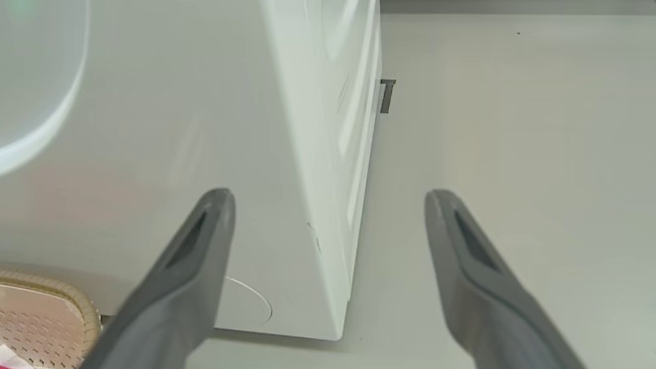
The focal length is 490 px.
Can you tell me whether the spot at (441, 19) or the spot at (620, 208) is closer to the camera?
1. the spot at (620, 208)
2. the spot at (441, 19)
Answer:
1
Depth ordering question: the spot at (565, 362) in front of the spot at (227, 174) relative to the camera?
1. Yes
2. No
Answer:
1
If I'm looking through this camera, how far away is the spot at (43, 338)?
1. 74.1cm
2. 127.4cm
3. 43.1cm
Answer:
3
Depth order question: does the spot at (134, 308) come after the spot at (478, 121) going away from the camera?
1. No
2. Yes
Answer:
1
